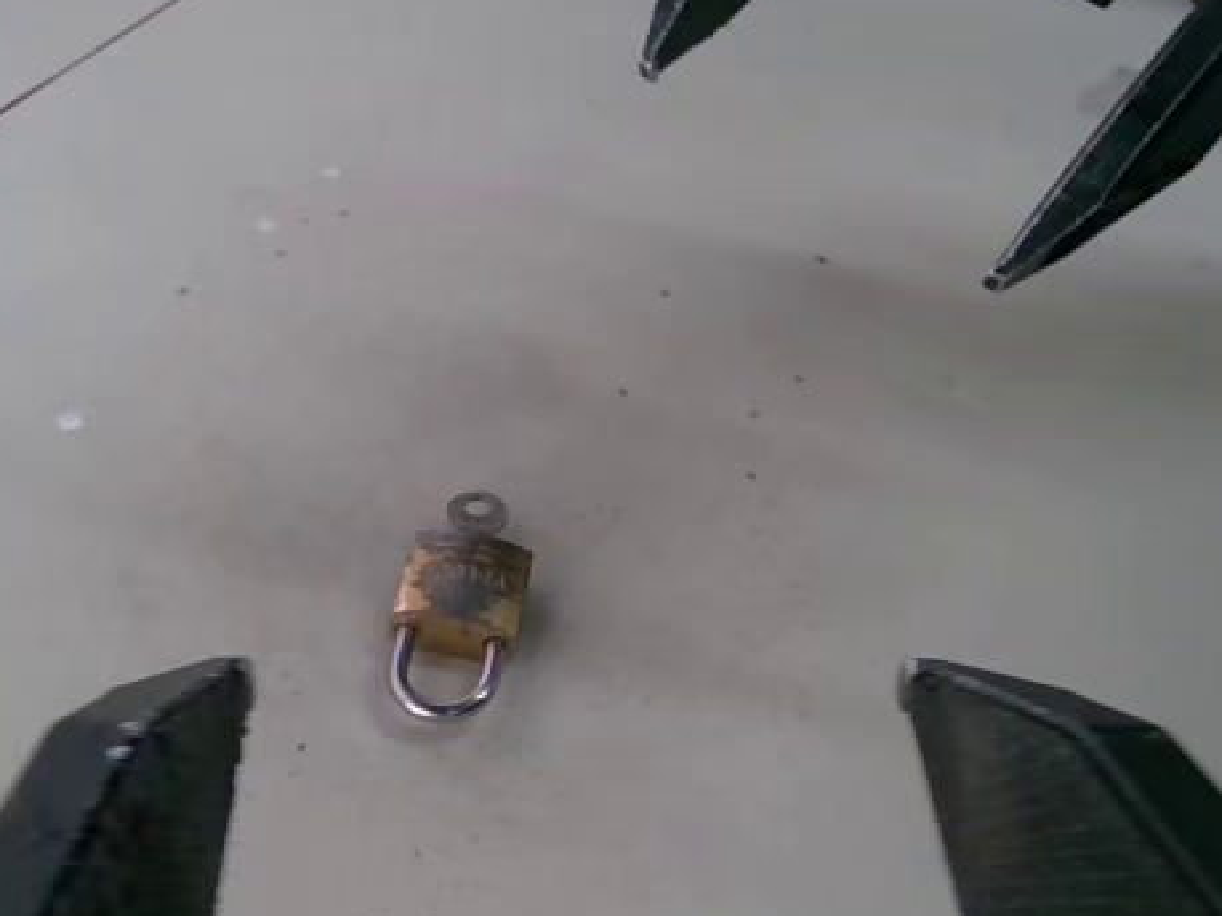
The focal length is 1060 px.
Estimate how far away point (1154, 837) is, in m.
0.067
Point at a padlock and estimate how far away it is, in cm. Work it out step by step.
Pixel: (464, 576)
Opposite edges: (397, 593), (519, 620)
Size in the image = sqrt((519 - 397)^2 + (620 - 593)^2) = 125 px
True size: about 2.3 cm
Depth = focal length * true size / size in the image = 1060 * 2.3 / 125 = 19.5 cm
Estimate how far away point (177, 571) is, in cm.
20.2
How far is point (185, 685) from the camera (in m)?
0.088
